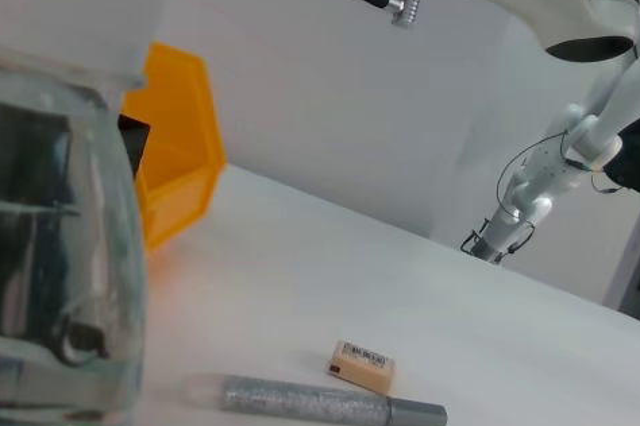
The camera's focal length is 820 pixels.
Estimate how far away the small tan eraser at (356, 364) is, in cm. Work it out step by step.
True size ≈ 3.2 cm
Edge pixels: (332, 356), (392, 378)
Size in pixels = √((392 − 332)² + (378 − 356)²) = 64 px
Distance from the camera = focal length × true size / size in pixels = 820 × 3.2 / 64 = 41.0 cm
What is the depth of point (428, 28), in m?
0.772
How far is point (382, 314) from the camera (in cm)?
53.0
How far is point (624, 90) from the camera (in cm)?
176.9
